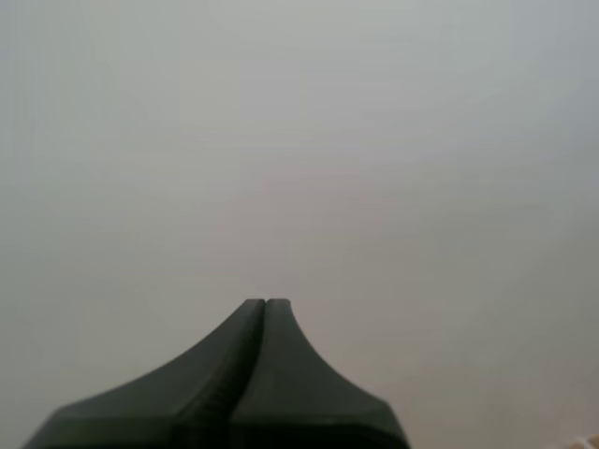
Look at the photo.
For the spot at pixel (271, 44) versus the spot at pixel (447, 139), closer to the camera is the spot at pixel (271, 44).
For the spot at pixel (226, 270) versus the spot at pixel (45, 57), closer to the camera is the spot at pixel (45, 57).
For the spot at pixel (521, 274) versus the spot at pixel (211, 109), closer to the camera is the spot at pixel (211, 109).
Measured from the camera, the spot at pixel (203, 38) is twenty-eight centimetres away.
